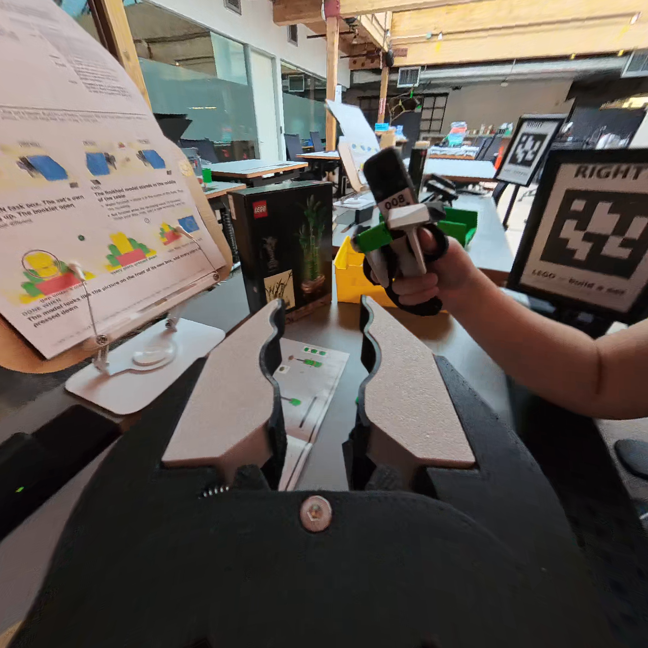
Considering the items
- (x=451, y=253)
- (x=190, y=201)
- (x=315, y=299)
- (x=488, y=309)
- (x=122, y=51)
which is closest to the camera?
(x=451, y=253)

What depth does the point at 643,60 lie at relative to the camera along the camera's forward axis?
4577mm

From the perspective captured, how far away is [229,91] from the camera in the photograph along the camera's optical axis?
492.8cm

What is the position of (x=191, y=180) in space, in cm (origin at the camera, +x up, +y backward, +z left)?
(23.9, -45.4, 22.1)

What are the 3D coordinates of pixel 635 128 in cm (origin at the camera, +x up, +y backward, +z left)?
(298.1, -413.7, -473.7)

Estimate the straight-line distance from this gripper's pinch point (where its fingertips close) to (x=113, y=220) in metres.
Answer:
0.358

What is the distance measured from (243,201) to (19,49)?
26.6 centimetres

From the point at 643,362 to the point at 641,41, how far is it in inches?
305.08

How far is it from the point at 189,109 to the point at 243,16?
2142 mm

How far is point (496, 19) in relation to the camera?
4775mm

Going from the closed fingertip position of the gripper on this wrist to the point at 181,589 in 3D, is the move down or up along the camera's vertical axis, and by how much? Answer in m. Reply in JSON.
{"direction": "down", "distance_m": 0.055}

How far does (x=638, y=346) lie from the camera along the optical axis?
0.318 meters

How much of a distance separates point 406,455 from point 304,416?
347 mm

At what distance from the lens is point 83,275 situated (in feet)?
1.052

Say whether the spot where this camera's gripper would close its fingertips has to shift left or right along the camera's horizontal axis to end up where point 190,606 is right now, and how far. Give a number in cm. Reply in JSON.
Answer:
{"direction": "left", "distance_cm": 1.9}

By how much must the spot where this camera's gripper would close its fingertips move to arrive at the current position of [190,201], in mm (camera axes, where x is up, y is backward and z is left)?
(186, -292, 218)

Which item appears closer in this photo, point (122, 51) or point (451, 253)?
point (451, 253)

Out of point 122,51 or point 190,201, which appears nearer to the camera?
point 190,201

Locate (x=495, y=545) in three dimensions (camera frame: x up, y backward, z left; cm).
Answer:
(-3.7, -4.6, -2.9)

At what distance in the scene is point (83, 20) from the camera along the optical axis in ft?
9.666

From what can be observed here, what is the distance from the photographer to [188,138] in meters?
4.398

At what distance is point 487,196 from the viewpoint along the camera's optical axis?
169.4 centimetres

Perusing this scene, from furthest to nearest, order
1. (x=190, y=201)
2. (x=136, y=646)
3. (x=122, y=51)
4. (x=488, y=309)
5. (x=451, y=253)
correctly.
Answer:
(x=122, y=51), (x=190, y=201), (x=488, y=309), (x=451, y=253), (x=136, y=646)

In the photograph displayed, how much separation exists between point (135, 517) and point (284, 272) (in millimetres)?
497

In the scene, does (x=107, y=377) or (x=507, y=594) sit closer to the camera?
(x=507, y=594)

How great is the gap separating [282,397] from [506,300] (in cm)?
33.7

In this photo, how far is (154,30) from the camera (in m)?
3.654
